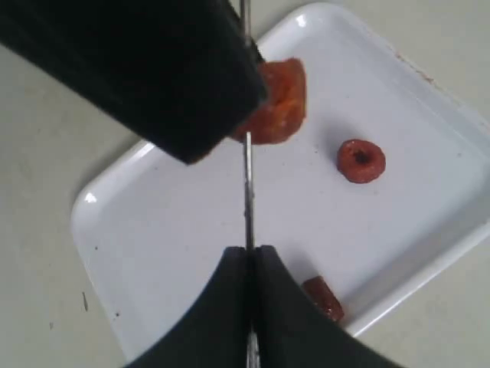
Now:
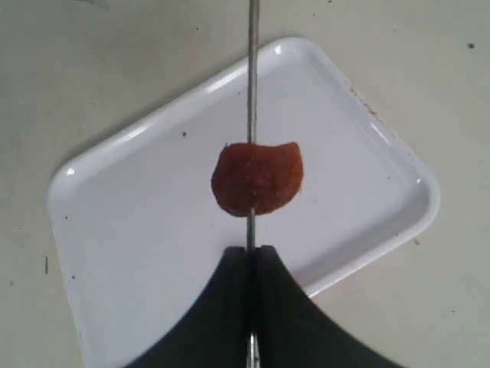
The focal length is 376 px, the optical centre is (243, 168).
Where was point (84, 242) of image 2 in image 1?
[121, 273]
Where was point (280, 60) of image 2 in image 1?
[306, 32]
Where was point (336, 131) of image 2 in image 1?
[386, 107]
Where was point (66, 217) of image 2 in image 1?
[96, 247]
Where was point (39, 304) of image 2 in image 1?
[86, 347]
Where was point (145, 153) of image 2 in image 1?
[168, 164]
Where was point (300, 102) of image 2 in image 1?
[336, 78]
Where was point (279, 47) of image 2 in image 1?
[302, 17]
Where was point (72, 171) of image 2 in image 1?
[92, 197]
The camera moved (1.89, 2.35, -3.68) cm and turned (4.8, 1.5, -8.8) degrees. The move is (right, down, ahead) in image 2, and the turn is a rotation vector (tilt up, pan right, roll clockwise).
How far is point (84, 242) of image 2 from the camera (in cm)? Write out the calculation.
Match in image 1: (121, 273)
Lens distortion: small
With the camera's turn undone = (121, 273) rotated by (-4.8, -1.5, 8.8) degrees = (89, 287)
Shift in y = 287 - 242 = 45 px
Pixels from centre = 287 - 168 = 119 px
Depth = (focal length * move down - pixels from centre * move ahead) / shift = (376 * 2.35 - 119 * (-3.68)) / 45 = (883.6 - (-437.92)) / 45 = 1321.52 / 45 = 29.4 cm
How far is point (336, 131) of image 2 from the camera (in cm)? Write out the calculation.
Match in image 1: (386, 107)
Lens distortion: small
With the camera's turn undone = (386, 107) rotated by (-4.8, -1.5, 8.8) degrees = (379, 161)
Shift in x = 379 - 336 = 43 px
Pixels from centre = 379 - 243 = 136 px
Depth = (focal length * move right - pixels from centre * move ahead) / shift = (376 * 1.89 - 136 * (-3.68)) / 43 = (710.64 - (-500.48)) / 43 = 1211.12 / 43 = 28.2 cm
